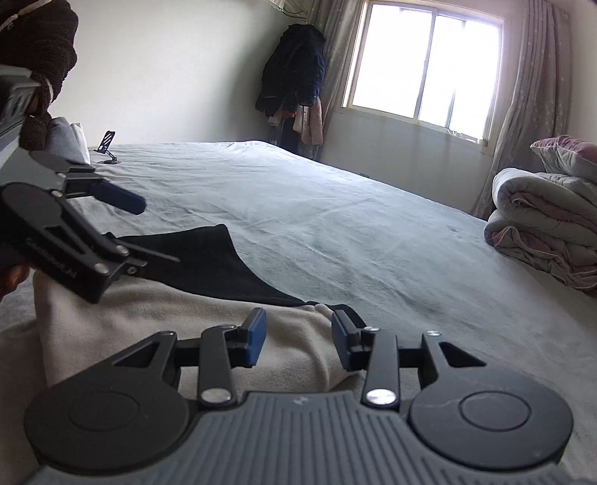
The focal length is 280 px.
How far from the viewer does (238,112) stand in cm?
229.5

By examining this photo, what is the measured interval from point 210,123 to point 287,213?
1.908 m

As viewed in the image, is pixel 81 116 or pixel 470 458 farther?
pixel 81 116

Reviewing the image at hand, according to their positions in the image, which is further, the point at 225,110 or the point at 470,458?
the point at 225,110

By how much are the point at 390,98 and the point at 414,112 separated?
0.878 feet

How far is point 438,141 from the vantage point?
82.28 inches

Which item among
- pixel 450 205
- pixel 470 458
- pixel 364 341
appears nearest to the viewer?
pixel 470 458

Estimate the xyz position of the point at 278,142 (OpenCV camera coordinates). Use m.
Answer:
(-0.192, -0.975, 2.623)

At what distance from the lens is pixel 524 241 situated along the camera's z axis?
0.668m

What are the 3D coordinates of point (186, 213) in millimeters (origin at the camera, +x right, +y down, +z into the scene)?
(-207, -55, 492)

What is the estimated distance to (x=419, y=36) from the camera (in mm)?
1956

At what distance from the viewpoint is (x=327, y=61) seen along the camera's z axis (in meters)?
2.257

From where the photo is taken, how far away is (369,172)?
245.6 centimetres

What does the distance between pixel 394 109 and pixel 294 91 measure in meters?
0.943

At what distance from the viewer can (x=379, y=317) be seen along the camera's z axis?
31.3cm

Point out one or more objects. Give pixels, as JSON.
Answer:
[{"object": "phone stand", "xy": [107, 147]}]

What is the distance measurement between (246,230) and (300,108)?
7.324 feet

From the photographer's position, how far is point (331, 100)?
2.409m
